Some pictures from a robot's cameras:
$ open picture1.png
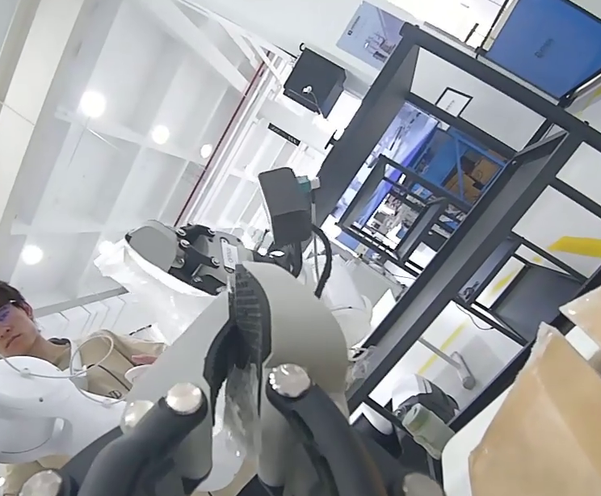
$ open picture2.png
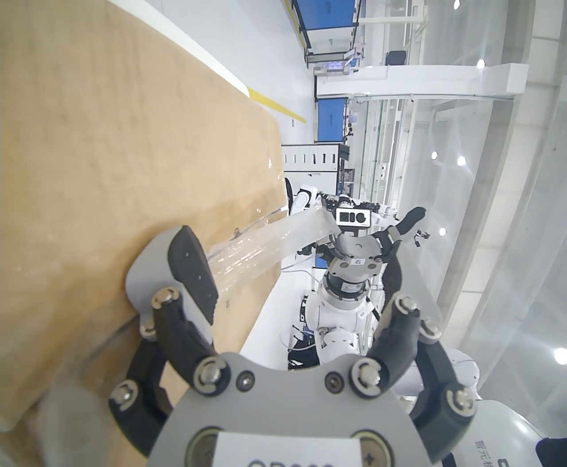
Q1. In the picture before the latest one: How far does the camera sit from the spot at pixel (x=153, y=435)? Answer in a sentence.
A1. It's roughly 7.3 cm from the lens.

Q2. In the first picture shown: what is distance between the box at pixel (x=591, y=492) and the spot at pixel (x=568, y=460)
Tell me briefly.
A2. Looks like 2.5 cm.

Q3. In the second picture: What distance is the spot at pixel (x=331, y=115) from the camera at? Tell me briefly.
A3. 606.8 cm or so.

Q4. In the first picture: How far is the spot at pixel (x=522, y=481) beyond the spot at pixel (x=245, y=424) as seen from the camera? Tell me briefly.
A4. 10.7 cm.

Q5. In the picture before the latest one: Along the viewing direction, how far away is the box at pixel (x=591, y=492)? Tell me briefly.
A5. 16.8 cm or so.

